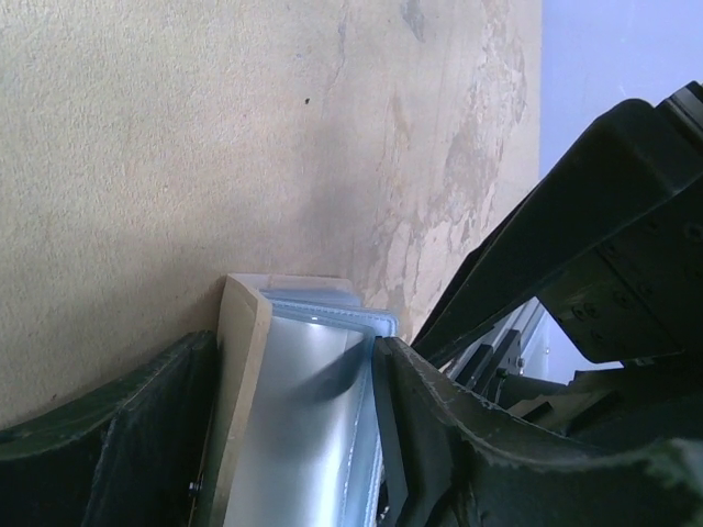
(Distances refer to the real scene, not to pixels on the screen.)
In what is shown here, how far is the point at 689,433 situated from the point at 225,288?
0.446 ft

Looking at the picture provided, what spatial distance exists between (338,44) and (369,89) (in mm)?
32

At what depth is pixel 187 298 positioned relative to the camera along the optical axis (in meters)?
0.153

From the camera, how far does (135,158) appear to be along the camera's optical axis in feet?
0.433

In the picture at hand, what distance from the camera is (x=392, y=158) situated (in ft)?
0.883

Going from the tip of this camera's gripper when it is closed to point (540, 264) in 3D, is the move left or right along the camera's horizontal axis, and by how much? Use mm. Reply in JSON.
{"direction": "right", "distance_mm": 67}

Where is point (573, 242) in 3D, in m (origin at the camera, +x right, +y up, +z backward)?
(0.054, 0.005, -0.119)

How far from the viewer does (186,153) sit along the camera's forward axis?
0.147 m

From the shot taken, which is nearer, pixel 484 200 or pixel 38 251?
pixel 38 251

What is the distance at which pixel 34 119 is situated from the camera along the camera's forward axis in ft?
0.354

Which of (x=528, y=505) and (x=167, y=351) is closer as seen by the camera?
(x=528, y=505)

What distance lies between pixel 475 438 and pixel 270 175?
0.447 feet

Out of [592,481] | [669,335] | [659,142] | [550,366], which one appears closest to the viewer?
[592,481]

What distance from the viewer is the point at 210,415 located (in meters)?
0.136

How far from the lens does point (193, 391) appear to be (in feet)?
0.390

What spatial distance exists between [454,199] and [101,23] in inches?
10.91

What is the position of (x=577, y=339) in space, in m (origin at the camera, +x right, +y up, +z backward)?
(0.082, -0.028, -0.179)

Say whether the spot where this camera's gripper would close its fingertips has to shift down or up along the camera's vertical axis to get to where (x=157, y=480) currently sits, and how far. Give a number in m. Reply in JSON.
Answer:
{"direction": "down", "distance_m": 0.019}

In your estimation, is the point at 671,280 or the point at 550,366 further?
the point at 550,366

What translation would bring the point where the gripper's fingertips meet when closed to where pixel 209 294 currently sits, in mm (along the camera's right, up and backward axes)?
(-31, 14, -13)

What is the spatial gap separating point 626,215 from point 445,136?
0.239 metres

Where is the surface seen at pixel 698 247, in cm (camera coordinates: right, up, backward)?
(8.2, 0.4, -11.7)

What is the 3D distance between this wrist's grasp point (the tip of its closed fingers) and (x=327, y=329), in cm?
1.1

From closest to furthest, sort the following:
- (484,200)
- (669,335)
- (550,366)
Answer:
(669,335), (484,200), (550,366)

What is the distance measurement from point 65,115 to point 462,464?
119 mm

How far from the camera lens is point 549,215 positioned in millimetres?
121

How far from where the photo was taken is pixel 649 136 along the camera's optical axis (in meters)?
0.098
